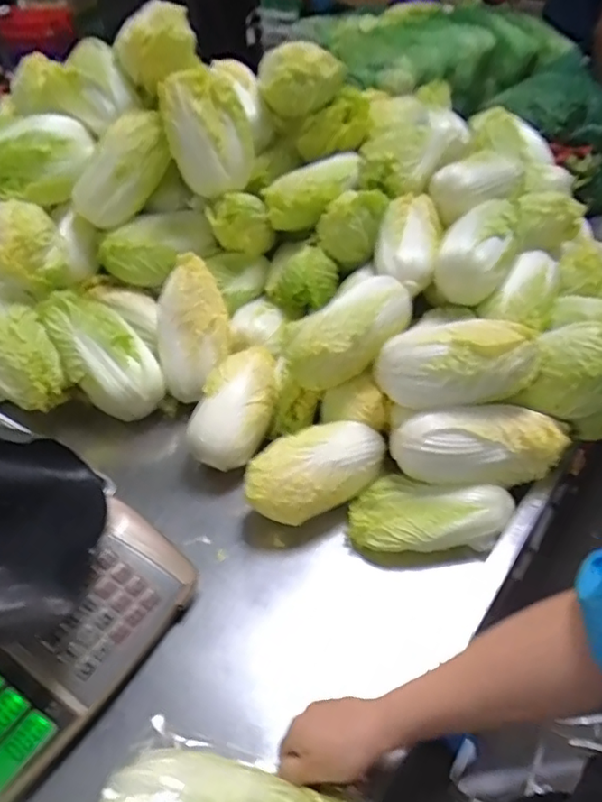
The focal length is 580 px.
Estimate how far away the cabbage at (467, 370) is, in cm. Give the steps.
Endpoints: (373, 371), (540, 356)
Physical span ≈ 18.6 cm
Span in the image = √((540 − 373)² + (371 − 356)²) = 168 px
Distance from the camera = focal length × physical span ÷ span in the image = 580 × 18.6 ÷ 168 = 64.2 cm
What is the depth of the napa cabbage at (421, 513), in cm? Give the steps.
Endpoints: (348, 509), (509, 521)
Physical span ≈ 18.4 cm
Span in the image = √((509 − 348)² + (521 − 509)²) = 161 px
Distance from the camera = focal length × physical span ÷ span in the image = 580 × 18.4 ÷ 161 = 66.3 cm
